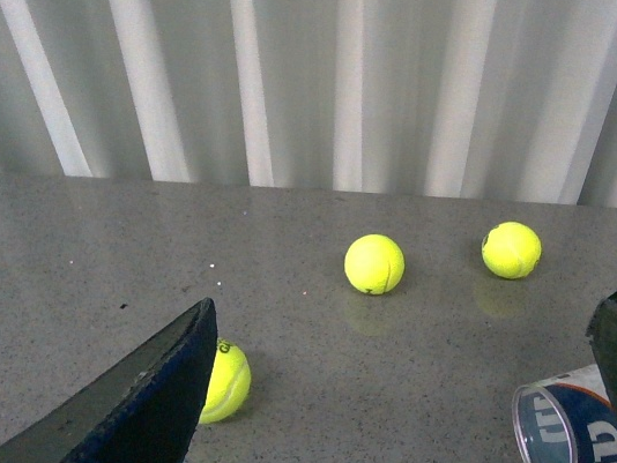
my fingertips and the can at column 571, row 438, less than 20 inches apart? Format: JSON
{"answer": true}

